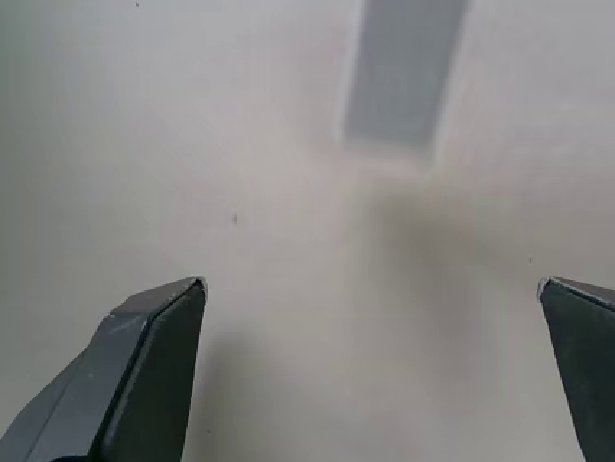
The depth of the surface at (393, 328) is 11.9 cm.
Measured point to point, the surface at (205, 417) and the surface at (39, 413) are 4.1 cm apart.
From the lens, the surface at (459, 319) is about 12.1 cm away.
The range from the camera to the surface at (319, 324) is 11.6 cm.
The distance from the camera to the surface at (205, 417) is 10.1 cm.
